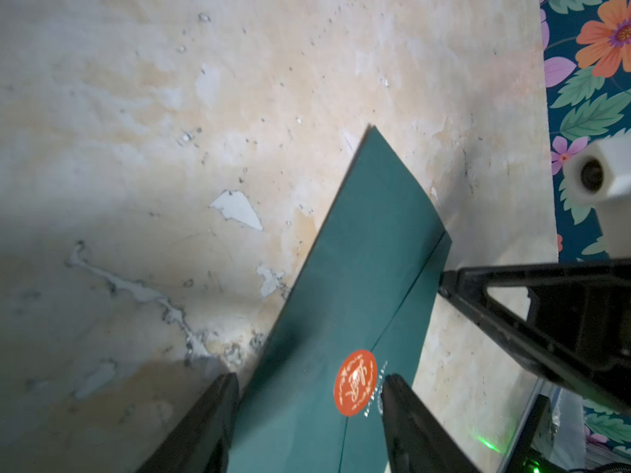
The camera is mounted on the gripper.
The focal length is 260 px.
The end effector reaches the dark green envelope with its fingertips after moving 2.4 centimeters to the right, 0.2 centimeters up and 4.3 centimeters forward.
